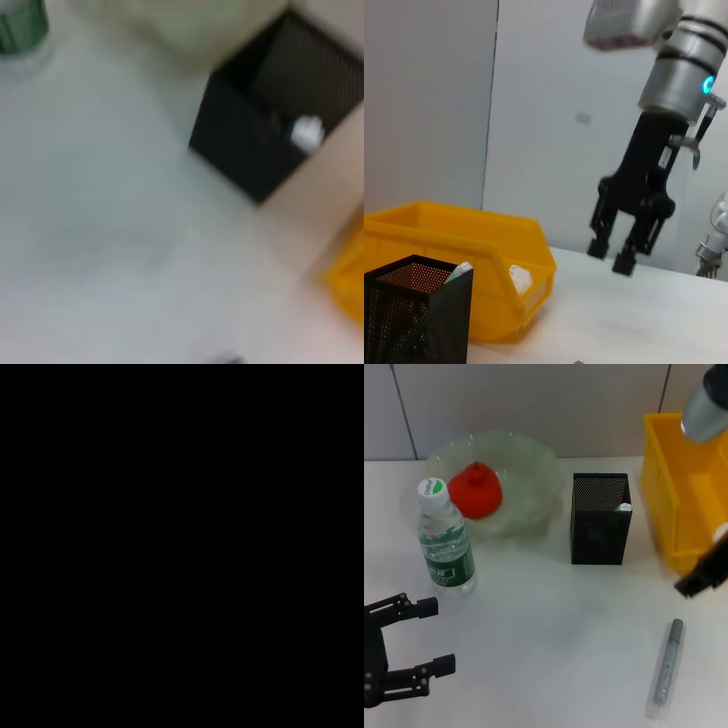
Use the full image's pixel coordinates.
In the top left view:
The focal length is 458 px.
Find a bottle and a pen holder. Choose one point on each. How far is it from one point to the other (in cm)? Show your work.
Bottle: at (6, 26), depth ≈ 31.1 cm
Pen holder: at (263, 129), depth ≈ 26.0 cm
Difference across the image ≈ 17.5 cm
Depth difference = 31.1 - 26.0 = 5.1 cm
Distance = sqrt(difference across the image^2 + depth difference^2) = sqrt(17.5^2 + 5.1^2) = 18.2 cm
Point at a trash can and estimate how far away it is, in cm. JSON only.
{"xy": [241, 136], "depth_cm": 28.1}
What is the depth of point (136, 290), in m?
0.32
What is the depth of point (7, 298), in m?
0.32
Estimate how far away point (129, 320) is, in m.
0.32
